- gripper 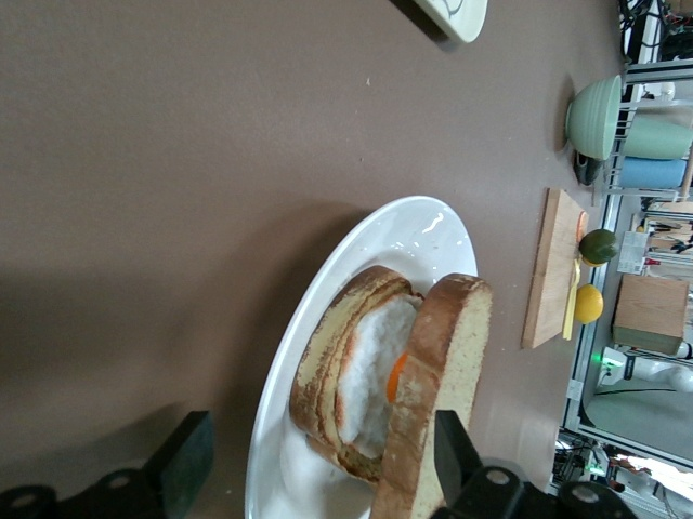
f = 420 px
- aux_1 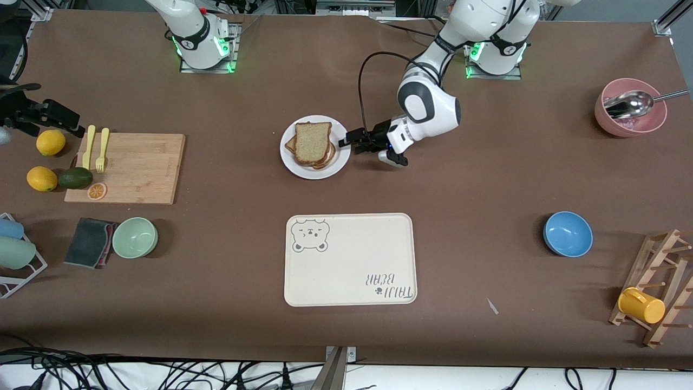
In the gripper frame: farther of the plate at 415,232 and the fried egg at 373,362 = plate
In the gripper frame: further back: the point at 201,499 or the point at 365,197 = point at 365,197
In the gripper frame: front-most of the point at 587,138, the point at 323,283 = point at 323,283
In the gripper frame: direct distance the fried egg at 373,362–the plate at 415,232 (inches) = 3.1
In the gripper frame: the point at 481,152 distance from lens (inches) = 14.6
